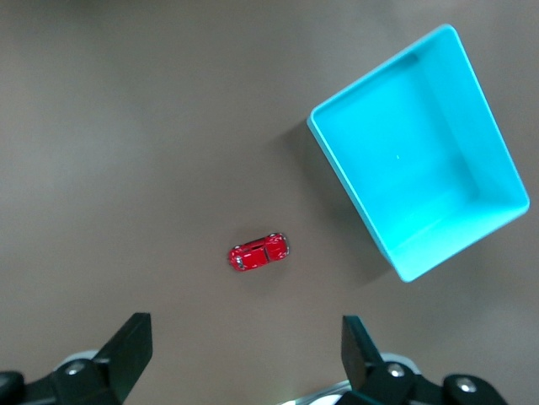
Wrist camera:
Say whether the red beetle toy @ (248,256) is left of the gripper. -> Yes.
What's the camera's distance to the red beetle toy @ (248,256)? Answer in a sentence. -> The red beetle toy @ (248,256) lies at roughly 0.484 m from the camera.
